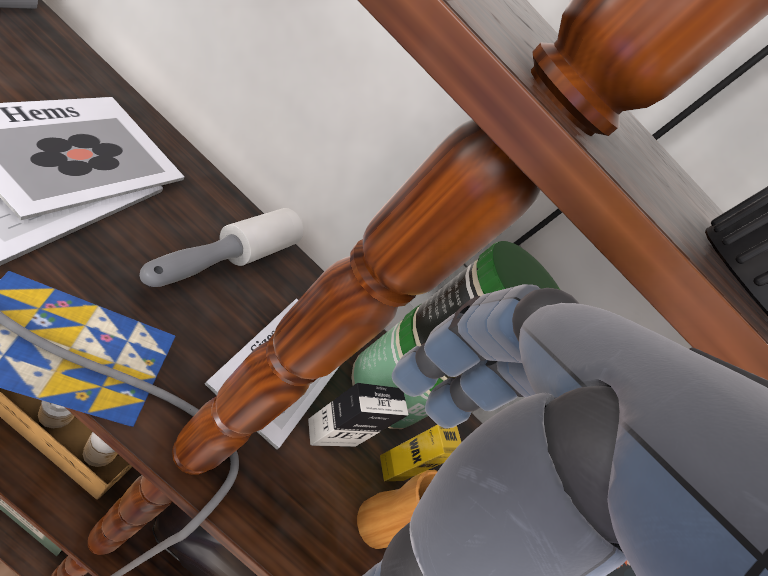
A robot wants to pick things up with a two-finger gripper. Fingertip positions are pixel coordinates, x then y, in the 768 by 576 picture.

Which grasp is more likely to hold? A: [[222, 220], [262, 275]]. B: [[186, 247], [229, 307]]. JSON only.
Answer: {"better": "A", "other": "off_balance"}

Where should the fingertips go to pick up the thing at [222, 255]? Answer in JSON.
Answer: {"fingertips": [[215, 220], [257, 275]]}

